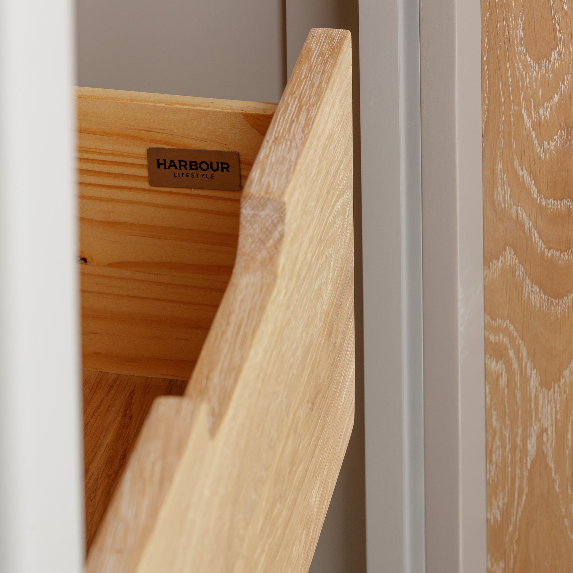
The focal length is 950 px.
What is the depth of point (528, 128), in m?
0.62
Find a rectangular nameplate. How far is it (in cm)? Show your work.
Pixel: (193, 169)
Edges: (147, 164), (240, 172)
Size in pixels = √((240 − 147)² + (172 − 164)²) = 93 px
Real size ≈ 4.7 cm
Distance from the camera = focal length × real size / size in pixels = 950 × 4.7 / 93 = 48.0 cm
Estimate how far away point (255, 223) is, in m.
0.37
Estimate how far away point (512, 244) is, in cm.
63.8
